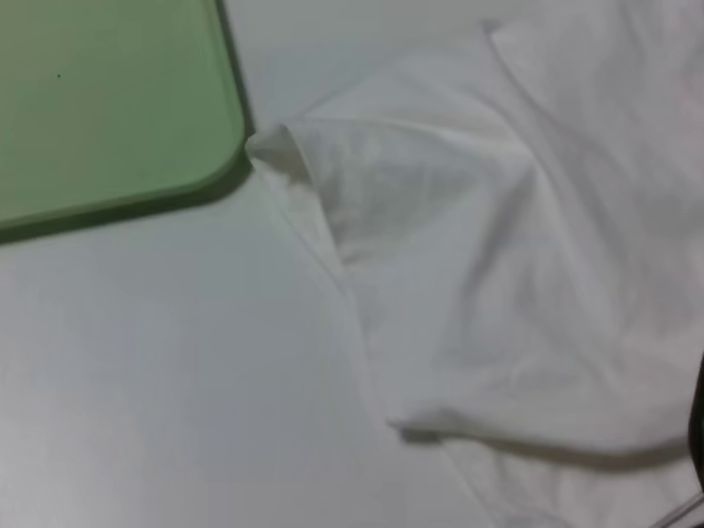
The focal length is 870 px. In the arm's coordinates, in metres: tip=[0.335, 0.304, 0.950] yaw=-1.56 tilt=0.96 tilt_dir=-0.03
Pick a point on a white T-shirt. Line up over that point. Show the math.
White T-shirt: at (550, 228)
Where the gripper would land: below the picture
Gap right in the picture ≈ 0.126 m
Gap up in the picture ≈ 0.154 m
Picture right, in the arm's axes = (cos(yaw), sin(yaw)) = (cos(-1.56), sin(-1.56)) = (0.011, -1.000)
Picture up, in the arm's axes = (-sin(yaw), cos(yaw)) = (1.000, 0.011)
Move = gap right * picture right + gap up * picture up = 0.126 * (0.011, -1.000) + 0.154 * (1.000, 0.011) = (0.155, -0.124) m
New position = tip + move = (0.335, 0.304) + (0.155, -0.124) = (0.490, 0.180) m
Length of the move = sqrt(0.155^2 + (-0.124)^2) = 0.198 m
Lined up before moving (within 0.02 m)? 0.198 >= 0.02, so no
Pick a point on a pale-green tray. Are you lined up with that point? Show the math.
Pale-green tray: at (5, 26)
Where the gripper would land: below the picture
Gap right in the picture ≈ -0.139 m
Gap up in the picture ≈ 0.273 m
Picture right, in the arm's axes = (cos(yaw), sin(yaw)) = (cos(-1.56), sin(-1.56)) = (0.011, -1.000)
Picture up, in the arm's axes = (-sin(yaw), cos(yaw)) = (1.000, 0.011)
Move = gap right * picture right + gap up * picture up = -0.139 * (0.011, -1.000) + 0.273 * (1.000, 0.011) = (0.271, 0.142) m
New position = tip + move = (0.335, 0.304) + (0.271, 0.142) = (0.606, 0.446) m
Length of the move = sqrt(0.271^2 + 0.142^2) = 0.306 m
Lined up (within 0.02 m)? 0.306 >= 0.02, so no
